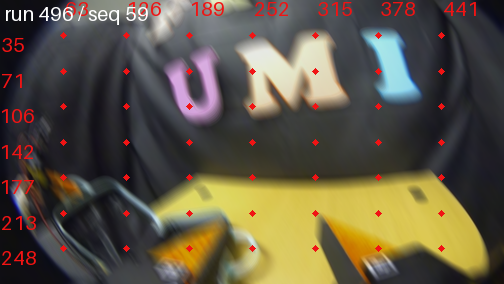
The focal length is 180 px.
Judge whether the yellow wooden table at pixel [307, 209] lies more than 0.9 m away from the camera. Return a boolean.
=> false
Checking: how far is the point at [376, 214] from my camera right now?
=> 0.405 m
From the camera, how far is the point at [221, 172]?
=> 0.837 m
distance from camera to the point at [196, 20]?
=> 0.687 m
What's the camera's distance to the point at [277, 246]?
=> 0.396 m
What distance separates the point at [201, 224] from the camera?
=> 0.476 m
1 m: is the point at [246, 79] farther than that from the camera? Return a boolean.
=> false
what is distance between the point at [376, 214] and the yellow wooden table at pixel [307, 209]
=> 0.234 m
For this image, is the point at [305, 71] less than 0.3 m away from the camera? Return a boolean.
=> false
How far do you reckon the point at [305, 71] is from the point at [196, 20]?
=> 0.662 m
